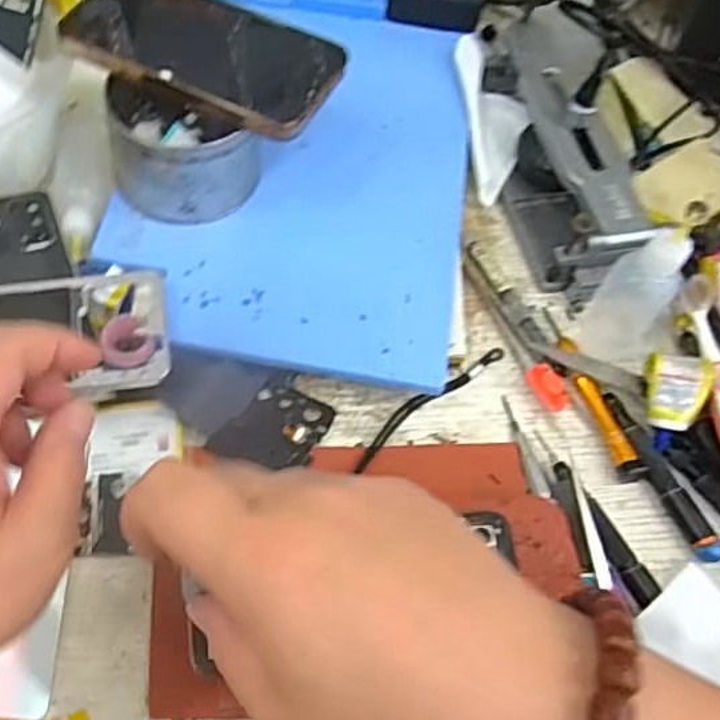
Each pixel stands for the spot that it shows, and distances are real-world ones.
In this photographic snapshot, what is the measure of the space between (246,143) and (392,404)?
0.18 meters

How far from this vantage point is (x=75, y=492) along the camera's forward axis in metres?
0.26

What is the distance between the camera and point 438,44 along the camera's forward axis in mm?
600

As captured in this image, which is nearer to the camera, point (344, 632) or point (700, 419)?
point (344, 632)

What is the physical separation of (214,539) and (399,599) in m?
0.06

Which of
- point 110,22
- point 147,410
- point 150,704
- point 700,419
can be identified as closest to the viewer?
point 150,704

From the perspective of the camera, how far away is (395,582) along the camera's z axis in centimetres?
21.5

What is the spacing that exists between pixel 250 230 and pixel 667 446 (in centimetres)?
27.6

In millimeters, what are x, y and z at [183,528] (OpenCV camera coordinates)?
(-55, 52, 219)

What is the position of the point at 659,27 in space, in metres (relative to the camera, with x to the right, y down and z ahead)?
(0.221, -0.252, 0.701)

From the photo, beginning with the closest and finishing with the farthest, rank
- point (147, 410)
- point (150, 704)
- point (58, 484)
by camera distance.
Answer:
point (58, 484), point (150, 704), point (147, 410)

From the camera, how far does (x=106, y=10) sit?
714mm

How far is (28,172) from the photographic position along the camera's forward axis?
1.575 feet

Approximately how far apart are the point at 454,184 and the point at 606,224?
96 mm

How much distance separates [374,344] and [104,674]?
0.774 ft

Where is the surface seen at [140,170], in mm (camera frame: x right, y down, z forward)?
(-134, -110, 450)

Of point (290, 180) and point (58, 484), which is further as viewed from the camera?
point (290, 180)

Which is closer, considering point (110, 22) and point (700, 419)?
point (700, 419)

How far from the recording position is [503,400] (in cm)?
47.4

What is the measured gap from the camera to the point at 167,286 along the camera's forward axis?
452mm

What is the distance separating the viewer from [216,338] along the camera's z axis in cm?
43.7

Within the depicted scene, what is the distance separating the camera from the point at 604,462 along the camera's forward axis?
461 millimetres

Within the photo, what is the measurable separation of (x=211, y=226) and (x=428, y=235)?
13.7 centimetres
